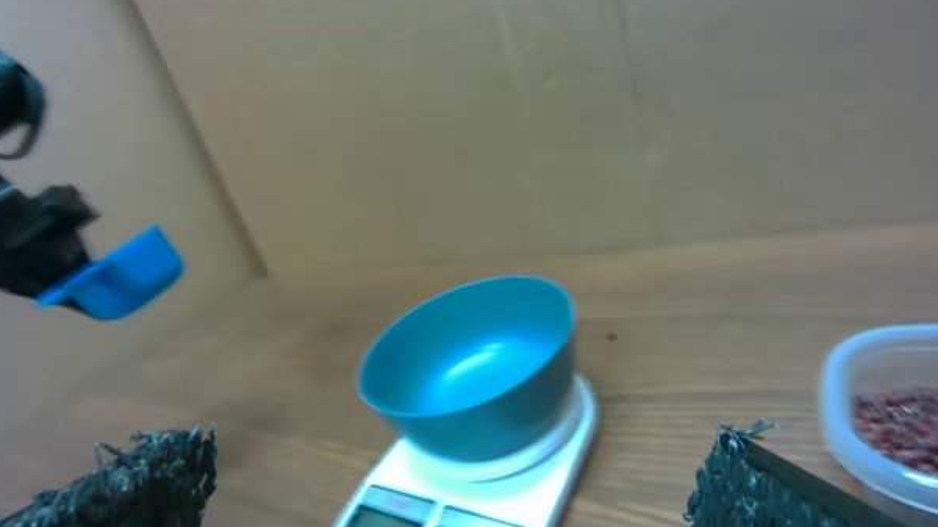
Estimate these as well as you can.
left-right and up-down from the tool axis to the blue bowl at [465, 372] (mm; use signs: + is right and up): (-1, -191)
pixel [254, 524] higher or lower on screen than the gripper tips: lower
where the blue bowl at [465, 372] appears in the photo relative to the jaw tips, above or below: above
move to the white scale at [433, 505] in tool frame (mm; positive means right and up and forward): (-22, -221, 178)
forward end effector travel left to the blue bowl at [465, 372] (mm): 291
